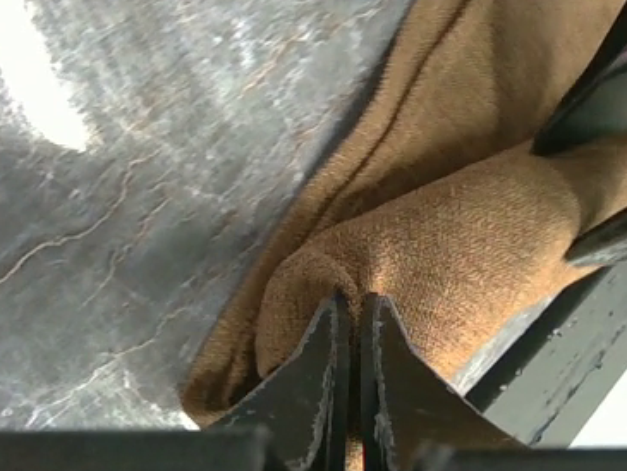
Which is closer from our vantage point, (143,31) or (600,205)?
(143,31)

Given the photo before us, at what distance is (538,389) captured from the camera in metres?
0.33

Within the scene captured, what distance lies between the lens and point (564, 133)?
0.668 feet

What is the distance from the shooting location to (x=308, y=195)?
16.9cm

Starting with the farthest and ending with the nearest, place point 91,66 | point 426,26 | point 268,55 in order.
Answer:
point 426,26 > point 268,55 > point 91,66

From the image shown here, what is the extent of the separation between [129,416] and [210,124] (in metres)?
0.07

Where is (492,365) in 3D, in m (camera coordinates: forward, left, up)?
(0.286, -0.077, -0.056)

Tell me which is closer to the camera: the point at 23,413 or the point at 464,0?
the point at 23,413

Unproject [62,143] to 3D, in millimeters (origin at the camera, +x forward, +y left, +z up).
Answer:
(122, 44, 16)

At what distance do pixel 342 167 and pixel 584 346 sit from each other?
0.24m

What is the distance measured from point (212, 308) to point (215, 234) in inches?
0.75

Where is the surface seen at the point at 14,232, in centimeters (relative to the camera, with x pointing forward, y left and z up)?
(12.2, 5.2, 0.0)

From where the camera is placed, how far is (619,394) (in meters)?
0.44

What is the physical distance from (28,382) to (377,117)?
0.335 feet

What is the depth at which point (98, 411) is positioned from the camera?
0.15 meters

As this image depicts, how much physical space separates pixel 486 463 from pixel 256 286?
13.5 centimetres

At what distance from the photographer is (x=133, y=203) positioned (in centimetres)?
13.6

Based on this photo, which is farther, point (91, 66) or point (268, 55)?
point (268, 55)

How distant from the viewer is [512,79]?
215mm

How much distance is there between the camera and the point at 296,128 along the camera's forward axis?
0.521 ft

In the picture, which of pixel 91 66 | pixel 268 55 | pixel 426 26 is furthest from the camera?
pixel 426 26

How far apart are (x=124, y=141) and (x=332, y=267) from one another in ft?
0.17

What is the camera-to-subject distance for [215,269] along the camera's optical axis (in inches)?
6.20
